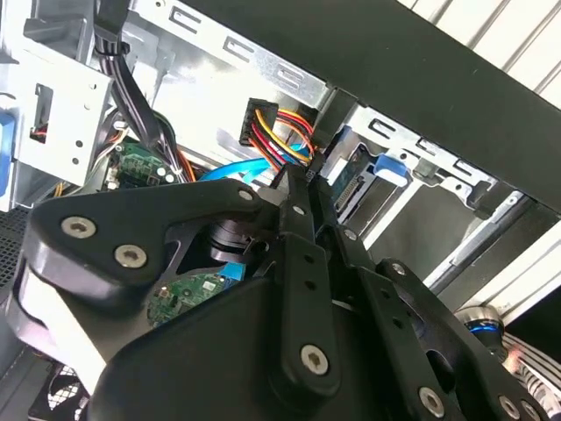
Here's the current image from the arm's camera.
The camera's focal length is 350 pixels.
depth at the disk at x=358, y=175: 18.2 centimetres
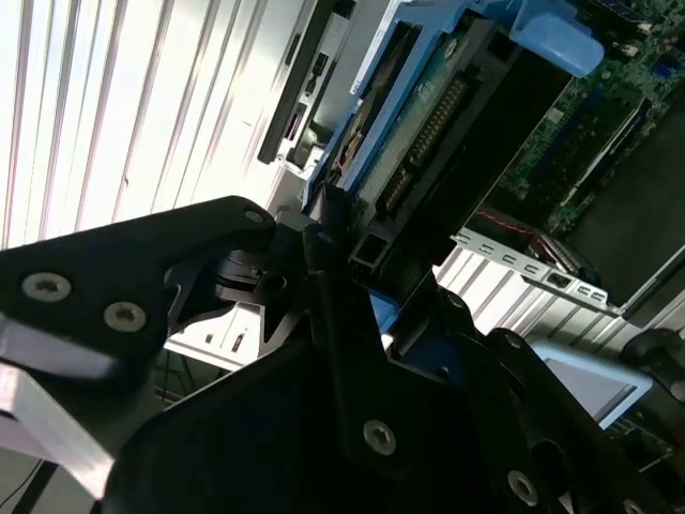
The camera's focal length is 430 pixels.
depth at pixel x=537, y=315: 59.0 centimetres
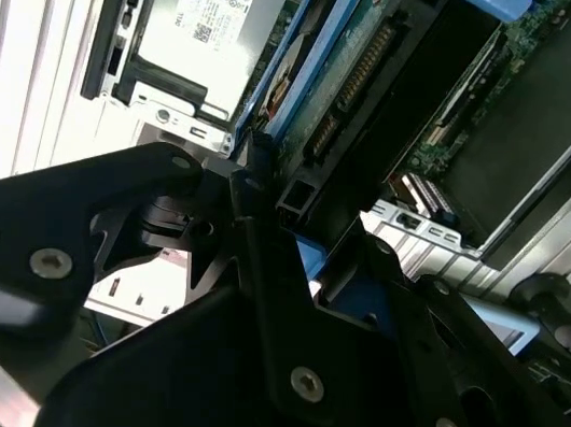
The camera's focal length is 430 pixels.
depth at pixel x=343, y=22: 12.6 centimetres
